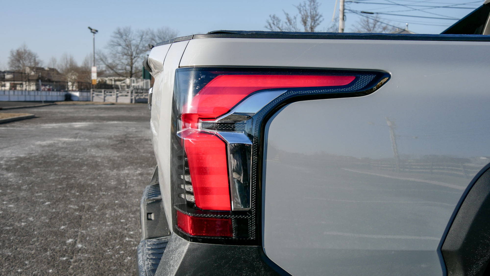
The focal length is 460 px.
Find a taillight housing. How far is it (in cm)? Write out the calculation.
Pixel: (235, 141)
Edge pixels: (173, 229), (294, 69)
Span in pixels = √((294 - 173)² + (229 - 69)²) = 201 px
Real span ≈ 52.9 cm
Depth = focal length × real span / span in pixels = 460 × 52.9 / 201 = 121.1 cm
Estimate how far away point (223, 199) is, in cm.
122.2
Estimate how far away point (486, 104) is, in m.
1.24
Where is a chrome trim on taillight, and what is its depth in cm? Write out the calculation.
Pixel: (238, 169)
Edge pixels: (235, 132), (242, 210)
Span in pixels = √((242 - 235)² + (210 - 132)²) = 78 px
Real span ≈ 20.1 cm
Depth = focal length × real span / span in pixels = 460 × 20.1 / 78 = 118.5 cm
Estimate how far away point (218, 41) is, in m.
1.24
